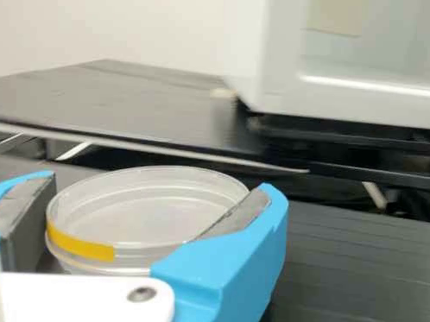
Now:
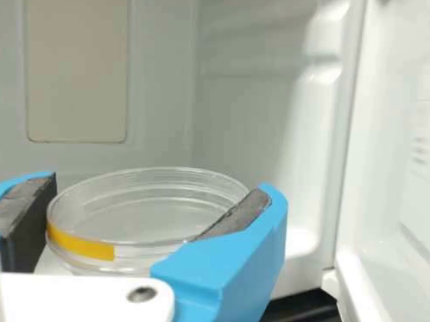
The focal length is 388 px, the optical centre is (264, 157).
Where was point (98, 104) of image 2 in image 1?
[346, 0]
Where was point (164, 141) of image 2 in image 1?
[386, 36]
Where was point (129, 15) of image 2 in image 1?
out of view
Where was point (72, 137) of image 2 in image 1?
[324, 24]
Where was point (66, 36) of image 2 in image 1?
out of view
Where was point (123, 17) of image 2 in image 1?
out of view
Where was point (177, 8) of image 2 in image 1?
out of view
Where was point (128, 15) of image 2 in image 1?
out of view
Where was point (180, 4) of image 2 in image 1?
out of view
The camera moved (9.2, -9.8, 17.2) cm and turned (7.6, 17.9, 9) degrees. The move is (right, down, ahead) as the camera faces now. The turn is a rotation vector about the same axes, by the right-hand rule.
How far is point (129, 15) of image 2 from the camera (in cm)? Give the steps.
Same point in image 1: out of view, so can't triangulate
Estimated depth ~ 44.3 cm
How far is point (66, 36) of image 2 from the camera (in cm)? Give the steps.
Same point in image 1: out of view, so can't triangulate
Estimated depth ~ 41.9 cm
